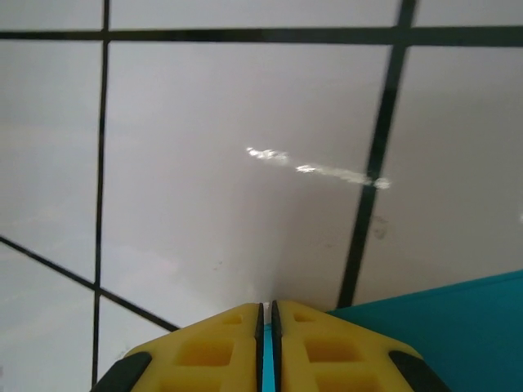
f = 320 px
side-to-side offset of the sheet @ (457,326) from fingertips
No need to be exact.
Roughly 4 centimetres right.

